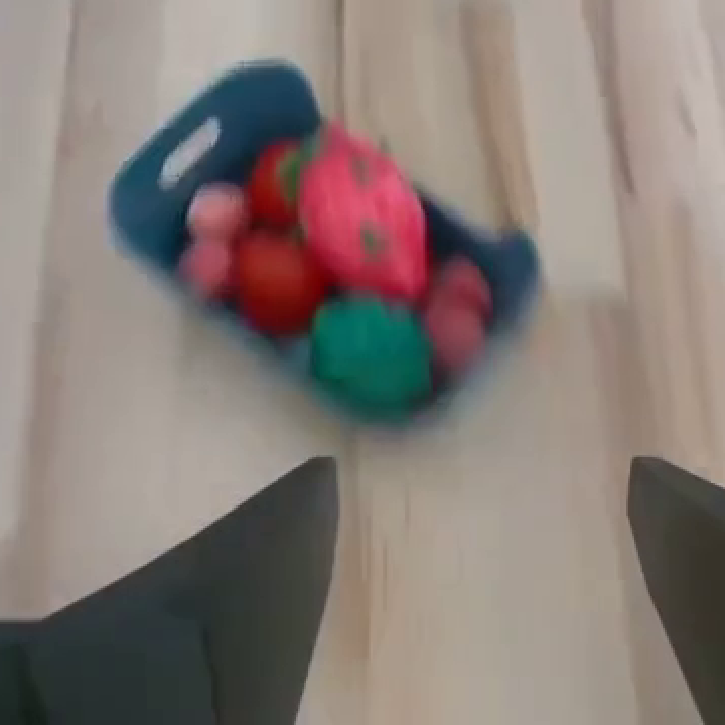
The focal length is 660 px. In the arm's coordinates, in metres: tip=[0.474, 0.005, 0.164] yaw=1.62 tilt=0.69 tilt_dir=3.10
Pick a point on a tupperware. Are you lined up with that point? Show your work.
Tupperware: pixel (226, 129)
Spot straight below the gripper: (425, 546)
Offset right in the image ≈ -0.087 m
Offset up in the image ≈ 0.161 m
Image right, in the arm's axes = (cos(yaw), sin(yaw)) = (cos(1.62), sin(1.62)) = (-0.049, 0.999)
Image up, in the arm's axes = (-sin(yaw), cos(yaw)) = (-0.999, -0.049)
Move = offset right * image right + offset up * image up = -0.087 * (-0.049, 0.999) + 0.161 * (-0.999, -0.049) = (-0.157, -0.095) m
New position = tip + move = (0.474, 0.005) + (-0.157, -0.095) = (0.317, -0.090) m
Length of the move = sqrt((-0.157)^2 + (-0.095)^2) = 0.184 m
Lined up (within 0.02 m)? 0.184 >= 0.02, so no
